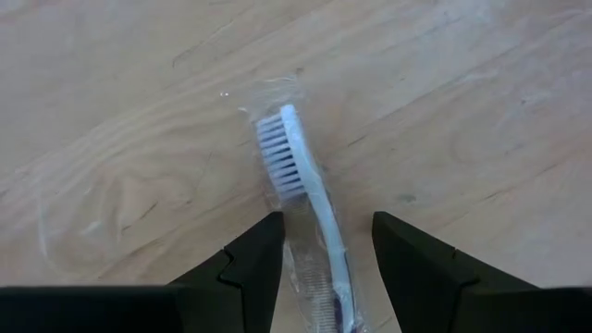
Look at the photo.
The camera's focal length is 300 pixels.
Looking through the camera, the point at [381, 246] is about ten centimetres away.
Judging by eye, the point at [97, 47] is eleven centimetres from the camera.
The z-distance from the camera to the point at [228, 119] is eleven centimetres.
In this image, the depth of the point at [265, 47] is roughly eleven centimetres.
The depth of the point at [351, 209] is eleven centimetres.
In camera coordinates, the point at [245, 176] has a depth of eleven centimetres.
